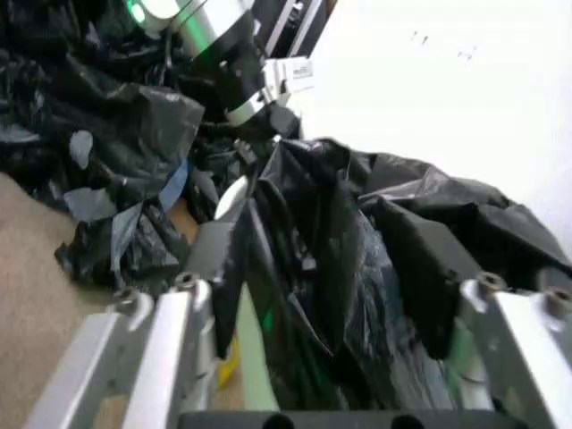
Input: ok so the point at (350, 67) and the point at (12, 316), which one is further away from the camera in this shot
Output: the point at (350, 67)
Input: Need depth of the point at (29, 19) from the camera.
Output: around 0.623m
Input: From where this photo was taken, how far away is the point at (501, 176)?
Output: around 0.436m
